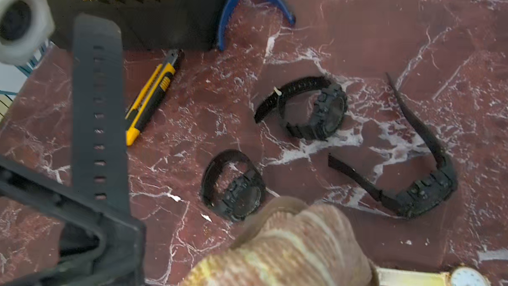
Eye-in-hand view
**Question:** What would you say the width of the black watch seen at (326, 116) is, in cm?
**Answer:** Just about 9.0cm.

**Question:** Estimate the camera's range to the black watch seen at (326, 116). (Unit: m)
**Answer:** Approximately 0.305m.

